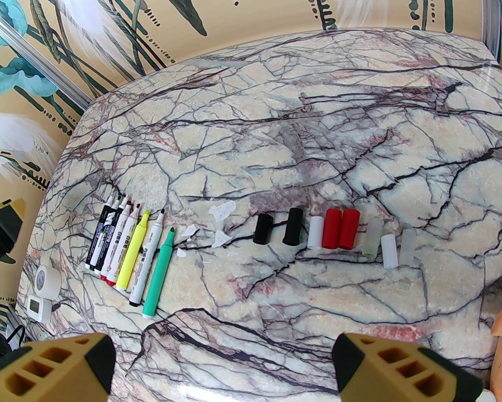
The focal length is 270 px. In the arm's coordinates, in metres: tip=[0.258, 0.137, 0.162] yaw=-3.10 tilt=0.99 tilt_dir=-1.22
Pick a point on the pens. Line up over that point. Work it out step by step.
Pens: at (133, 251)
Spot straight below the gripper: (303, 322)
Offset right in the picture ≈ -0.219 m
Offset up in the picture ≈ 0.096 m
Picture right, in the arm's axes = (cos(yaw), sin(yaw)) = (cos(-3.10), sin(-3.10)) = (-0.999, -0.042)
Picture up, in the arm's axes = (-sin(yaw), cos(yaw)) = (0.042, -0.999)
Move = offset right · picture right + offset up · picture up = -0.219 · (-0.999, -0.042) + 0.096 · (0.042, -0.999) = (0.223, -0.087) m
New position = tip + move = (0.258, 0.137) + (0.223, -0.087) = (0.481, 0.050) m
Length of the move = √(0.223² + (-0.087)²) = 0.239 m
Lined up already (within 0.02 m)? 0.239 ≥ 0.02, so no
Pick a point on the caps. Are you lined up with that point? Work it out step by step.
Caps: at (332, 228)
Spot straight below the gripper: (303, 322)
Offset right in the picture ≈ 0.038 m
Offset up in the picture ≈ 0.087 m
Picture right, in the arm's axes = (cos(yaw), sin(yaw)) = (cos(-3.10), sin(-3.10)) = (-0.999, -0.042)
Picture up, in the arm's axes = (-sin(yaw), cos(yaw)) = (0.042, -0.999)
Move = offset right · picture right + offset up · picture up = 0.038 · (-0.999, -0.042) + 0.087 · (0.042, -0.999) = (-0.034, -0.089) m
New position = tip + move = (0.258, 0.137) + (-0.034, -0.089) = (0.224, 0.048) m
Length of the move = √((-0.034)² + (-0.089)²) = 0.095 m
Lined up (within 0.02 m)? 0.095 ≥ 0.02, so no
